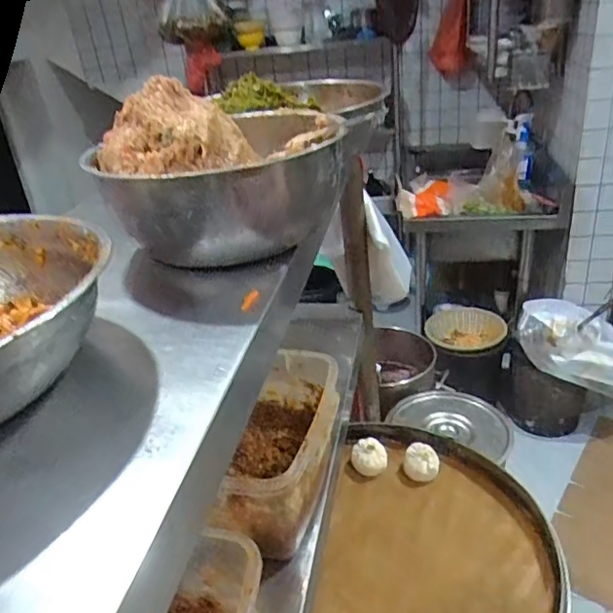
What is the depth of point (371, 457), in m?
0.910
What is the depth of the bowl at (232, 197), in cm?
48.0
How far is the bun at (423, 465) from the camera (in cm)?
91.0
